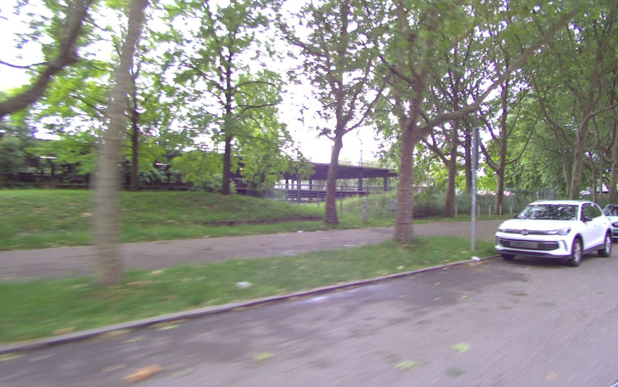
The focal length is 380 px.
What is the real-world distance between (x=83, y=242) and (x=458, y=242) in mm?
11090

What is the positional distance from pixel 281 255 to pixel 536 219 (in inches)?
260

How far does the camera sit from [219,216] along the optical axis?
16.7 m

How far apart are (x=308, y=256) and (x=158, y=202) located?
10.6 meters

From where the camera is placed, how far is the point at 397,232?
37.5 ft

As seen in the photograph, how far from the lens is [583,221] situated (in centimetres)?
947

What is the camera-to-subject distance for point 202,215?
1645 centimetres

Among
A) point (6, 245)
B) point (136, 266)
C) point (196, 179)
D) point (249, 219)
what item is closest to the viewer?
point (136, 266)

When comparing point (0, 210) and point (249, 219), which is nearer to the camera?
point (0, 210)

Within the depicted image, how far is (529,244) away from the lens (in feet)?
30.7

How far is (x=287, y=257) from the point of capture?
27.8 ft

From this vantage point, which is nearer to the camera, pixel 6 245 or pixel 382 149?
pixel 6 245

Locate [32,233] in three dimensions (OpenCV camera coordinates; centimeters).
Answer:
(-765, 108, 1069)

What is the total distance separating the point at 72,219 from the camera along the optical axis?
44.3 feet

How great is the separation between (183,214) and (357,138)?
600 inches

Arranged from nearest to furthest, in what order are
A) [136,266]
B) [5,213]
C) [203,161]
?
[136,266], [5,213], [203,161]

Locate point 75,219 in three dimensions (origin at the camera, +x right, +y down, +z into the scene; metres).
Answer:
(-8.25, 0.88, 13.60)

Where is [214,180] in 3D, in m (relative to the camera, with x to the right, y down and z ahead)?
(-7.79, -1.04, 31.59)

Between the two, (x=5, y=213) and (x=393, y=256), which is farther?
(x=5, y=213)

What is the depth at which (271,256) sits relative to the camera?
891 centimetres

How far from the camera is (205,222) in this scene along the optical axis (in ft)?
51.9

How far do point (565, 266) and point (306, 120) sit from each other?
17261 millimetres

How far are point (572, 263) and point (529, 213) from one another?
192 centimetres
